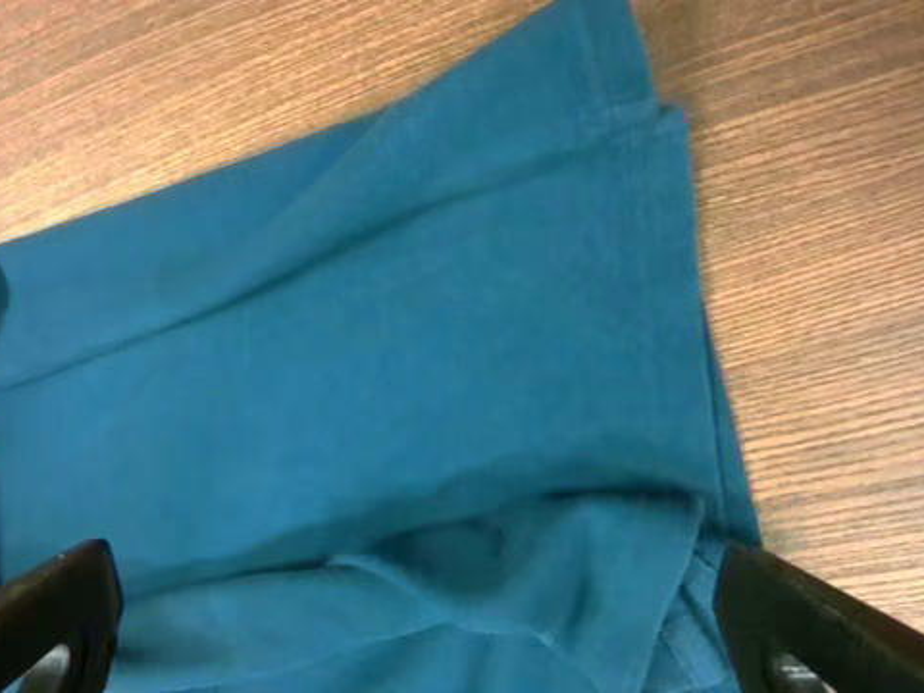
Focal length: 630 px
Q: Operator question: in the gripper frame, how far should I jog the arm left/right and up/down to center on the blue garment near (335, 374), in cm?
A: Left 4.2 cm, down 5.2 cm
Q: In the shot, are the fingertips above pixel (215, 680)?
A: Yes
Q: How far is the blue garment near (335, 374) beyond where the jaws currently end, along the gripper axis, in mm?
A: 166 mm
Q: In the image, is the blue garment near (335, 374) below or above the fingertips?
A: Above
